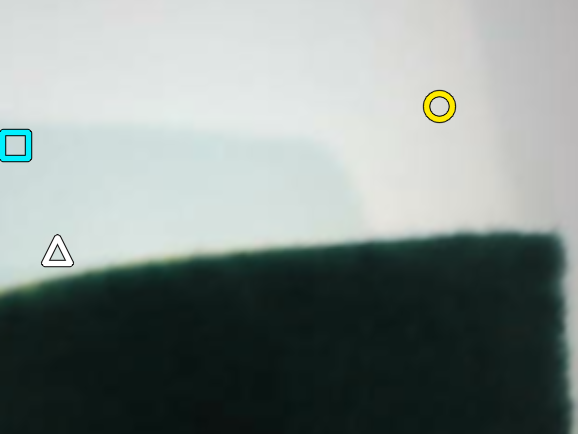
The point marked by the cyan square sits 109 millimetres from the camera.
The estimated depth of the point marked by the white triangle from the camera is 107 millimetres.
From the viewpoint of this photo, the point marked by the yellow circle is 136 millimetres away.
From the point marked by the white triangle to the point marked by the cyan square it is 15 millimetres.
